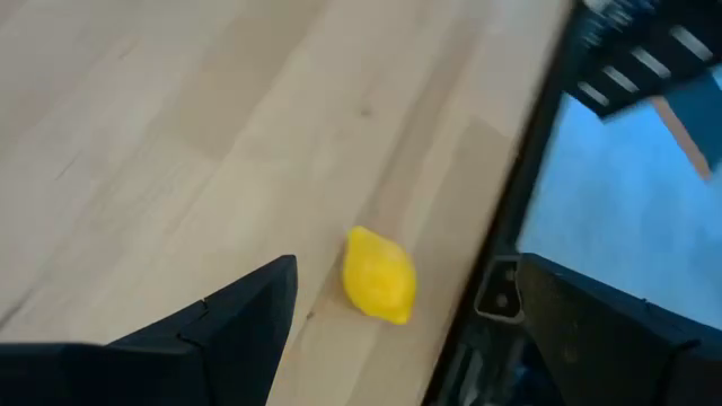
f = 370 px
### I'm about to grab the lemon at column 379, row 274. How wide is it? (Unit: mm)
Approximately 44 mm

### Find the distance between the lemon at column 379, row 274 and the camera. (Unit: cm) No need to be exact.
Approximately 21 cm

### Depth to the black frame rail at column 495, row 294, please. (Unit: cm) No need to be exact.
Approximately 25 cm

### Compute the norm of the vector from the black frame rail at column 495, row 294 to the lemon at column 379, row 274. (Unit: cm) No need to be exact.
Approximately 9 cm

